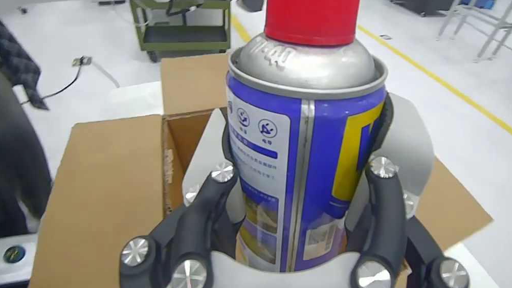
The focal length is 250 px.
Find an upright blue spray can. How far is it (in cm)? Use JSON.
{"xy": [301, 115], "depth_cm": 7.8}
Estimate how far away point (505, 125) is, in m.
1.840
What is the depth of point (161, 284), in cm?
6.5
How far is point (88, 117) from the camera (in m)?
1.319
